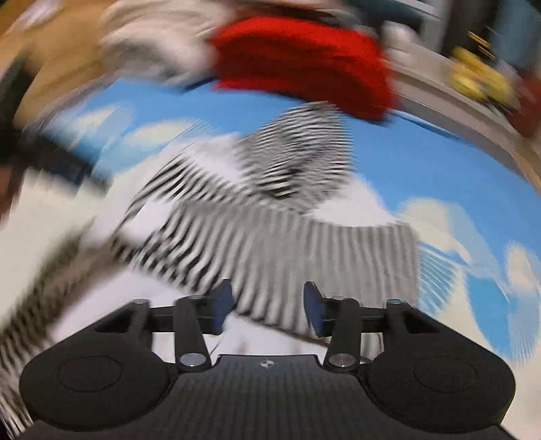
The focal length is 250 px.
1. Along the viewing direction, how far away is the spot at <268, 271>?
Roughly 32.6 cm
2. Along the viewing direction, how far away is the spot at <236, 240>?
Roughly 35.4 cm
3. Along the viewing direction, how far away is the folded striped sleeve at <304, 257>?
Roughly 34.4 cm
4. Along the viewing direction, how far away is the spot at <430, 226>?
Roughly 41.6 cm
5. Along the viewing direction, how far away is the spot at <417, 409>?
Roughly 3.6 cm
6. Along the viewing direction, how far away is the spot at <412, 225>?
Roughly 41.4 cm
